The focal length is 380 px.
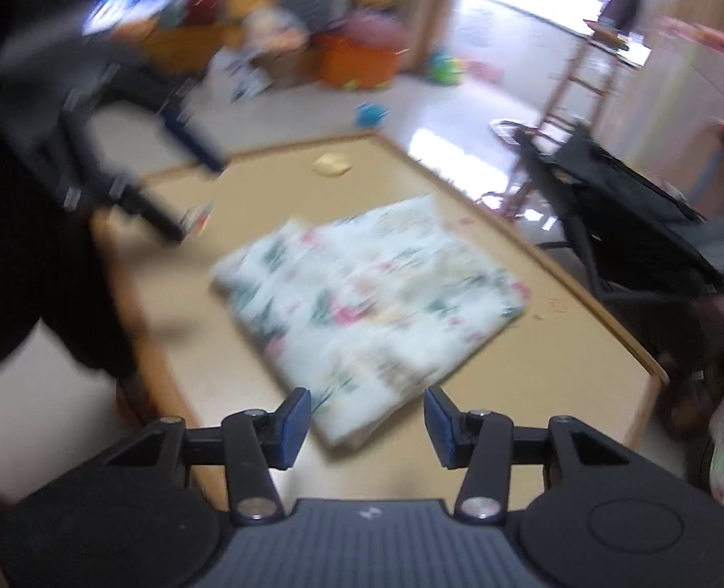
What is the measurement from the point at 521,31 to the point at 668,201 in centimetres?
359.6

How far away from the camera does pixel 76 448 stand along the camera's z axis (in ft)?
1.777

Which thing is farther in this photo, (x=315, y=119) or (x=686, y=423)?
(x=315, y=119)

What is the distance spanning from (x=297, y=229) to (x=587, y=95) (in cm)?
382.8

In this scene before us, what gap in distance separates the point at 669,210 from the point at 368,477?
112.6 cm

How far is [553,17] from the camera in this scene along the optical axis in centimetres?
281.3

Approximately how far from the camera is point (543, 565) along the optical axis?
0.120 feet

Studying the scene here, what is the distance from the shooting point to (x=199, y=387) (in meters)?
0.205

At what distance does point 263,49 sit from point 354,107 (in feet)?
1.960

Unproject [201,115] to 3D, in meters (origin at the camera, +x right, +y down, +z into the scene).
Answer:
(-0.744, -0.828, 1.519)

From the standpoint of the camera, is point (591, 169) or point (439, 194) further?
point (591, 169)

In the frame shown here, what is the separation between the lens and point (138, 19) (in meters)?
1.244

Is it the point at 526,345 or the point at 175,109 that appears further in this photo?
the point at 526,345

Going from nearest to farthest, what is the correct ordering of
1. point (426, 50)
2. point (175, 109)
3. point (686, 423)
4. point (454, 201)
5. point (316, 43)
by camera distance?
point (175, 109) < point (454, 201) < point (686, 423) < point (316, 43) < point (426, 50)

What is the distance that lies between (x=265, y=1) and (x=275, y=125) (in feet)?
3.291

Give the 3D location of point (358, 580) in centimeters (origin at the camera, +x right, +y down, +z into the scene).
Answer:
(-0.1, 3.6, 3.8)

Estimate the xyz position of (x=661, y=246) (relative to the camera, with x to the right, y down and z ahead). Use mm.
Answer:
(557, -93, 548)

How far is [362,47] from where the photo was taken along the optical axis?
6.188 feet

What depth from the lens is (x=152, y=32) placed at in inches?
51.33

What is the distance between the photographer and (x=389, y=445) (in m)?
0.210

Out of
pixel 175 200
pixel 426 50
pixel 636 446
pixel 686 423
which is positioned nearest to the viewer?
pixel 636 446

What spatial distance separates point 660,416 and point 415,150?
1.475 m

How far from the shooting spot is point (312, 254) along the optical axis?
0.895 ft
